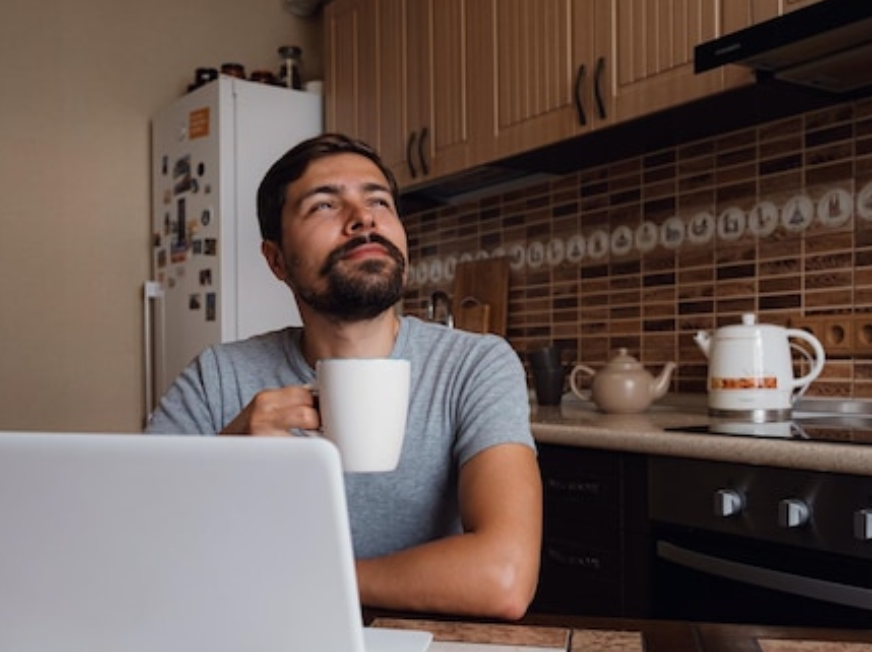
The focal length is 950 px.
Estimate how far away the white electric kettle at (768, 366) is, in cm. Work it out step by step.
Edges: (701, 351), (825, 351)
Real span ≈ 24.8 cm
Span in the image = 825 − 701 = 124 px
Distance = focal length × real span ÷ span in the image = 950 × 24.8 ÷ 124 = 190.0 cm
